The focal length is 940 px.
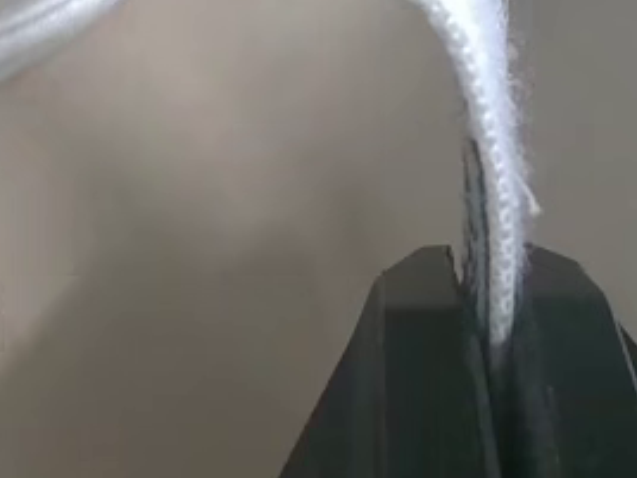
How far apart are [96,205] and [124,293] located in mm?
13

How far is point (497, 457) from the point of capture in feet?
0.228

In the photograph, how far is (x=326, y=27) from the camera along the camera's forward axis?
0.503ft

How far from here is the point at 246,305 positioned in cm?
11.7

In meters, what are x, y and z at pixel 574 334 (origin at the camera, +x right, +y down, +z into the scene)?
(0.020, 0.007, 0.071)

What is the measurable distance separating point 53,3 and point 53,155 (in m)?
0.024

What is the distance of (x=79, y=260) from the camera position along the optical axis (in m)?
0.114

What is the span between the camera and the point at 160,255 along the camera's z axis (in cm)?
11.8

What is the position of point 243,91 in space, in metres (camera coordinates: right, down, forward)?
(-0.011, -0.022, 0.139)

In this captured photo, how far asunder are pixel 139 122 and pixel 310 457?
0.074 m

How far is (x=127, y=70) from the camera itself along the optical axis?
13.4 cm

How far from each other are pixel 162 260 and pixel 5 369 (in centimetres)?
2.3

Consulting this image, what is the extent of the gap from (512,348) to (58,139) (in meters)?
0.073

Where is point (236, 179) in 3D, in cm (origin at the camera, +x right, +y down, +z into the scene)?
(-1.1, -0.8, 12.9)

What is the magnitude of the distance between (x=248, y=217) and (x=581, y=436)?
0.229 feet

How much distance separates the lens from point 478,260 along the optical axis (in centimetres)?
7.5

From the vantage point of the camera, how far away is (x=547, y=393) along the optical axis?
6.6 cm

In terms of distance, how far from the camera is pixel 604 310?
0.240 ft
